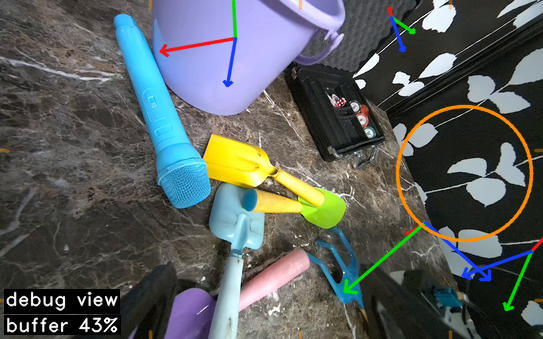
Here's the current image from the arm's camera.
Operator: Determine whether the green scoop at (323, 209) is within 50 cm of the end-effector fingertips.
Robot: yep
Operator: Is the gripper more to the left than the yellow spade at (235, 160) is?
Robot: nope
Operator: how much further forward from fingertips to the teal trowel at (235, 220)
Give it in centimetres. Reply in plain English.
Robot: 9.8 cm in the pointing direction.
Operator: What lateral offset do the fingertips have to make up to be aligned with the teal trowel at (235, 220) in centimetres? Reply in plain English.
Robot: 3.4 cm to the left, approximately.
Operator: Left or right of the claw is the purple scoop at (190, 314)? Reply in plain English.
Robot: left
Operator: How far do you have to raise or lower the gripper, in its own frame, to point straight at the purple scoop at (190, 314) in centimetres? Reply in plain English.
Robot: It's 10.5 cm down.
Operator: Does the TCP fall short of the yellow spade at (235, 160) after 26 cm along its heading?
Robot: nope
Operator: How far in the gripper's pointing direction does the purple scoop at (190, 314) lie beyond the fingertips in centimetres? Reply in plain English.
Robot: Something like 3.5 cm.
